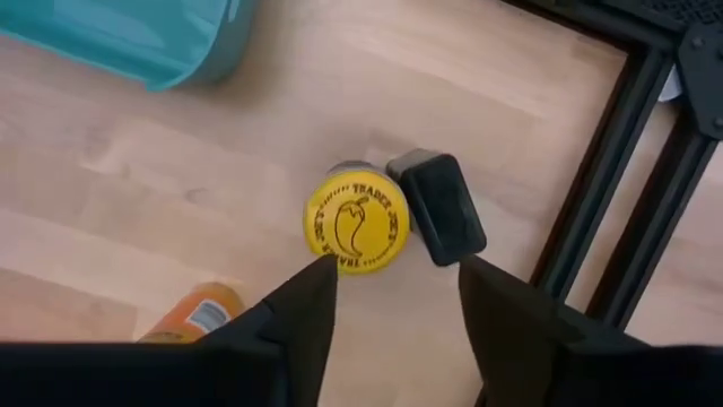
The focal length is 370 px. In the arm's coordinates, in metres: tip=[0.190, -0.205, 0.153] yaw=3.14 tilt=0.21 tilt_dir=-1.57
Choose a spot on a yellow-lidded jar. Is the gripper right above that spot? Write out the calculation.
Yellow-lidded jar: at (356, 227)
Going straight down, the gripper lands at: (388, 228)
Error right in the image ≈ -0.014 m
Error up in the image ≈ 0.001 m
Image right, in the arm's axes = (cos(yaw), sin(yaw)) = (cos(3.14), sin(3.14)) = (-1.000, 0.002)
Image up, in the arm's axes = (-sin(yaw), cos(yaw)) = (-0.002, -1.000)
Move = error right · image right + error up · image up = -0.014 · (-1.000, 0.002) + 0.001 · (-0.002, -1.000) = (0.014, -0.001) m
Target = tip + move = (0.190, -0.205) + (0.014, -0.001) = (0.204, -0.206) m
Length of the move = √(0.014² + (-0.001)²) = 0.014 m
Lined up (within 0.02 m)? 0.014 < 0.02, so yes
